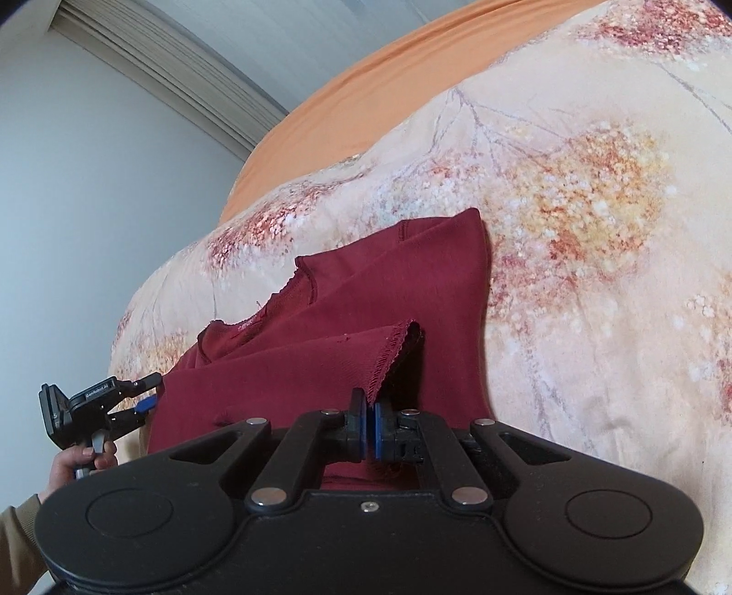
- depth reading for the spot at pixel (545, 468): 0.06 metres
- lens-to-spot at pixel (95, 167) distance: 1.26 metres
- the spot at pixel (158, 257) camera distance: 1.53 metres
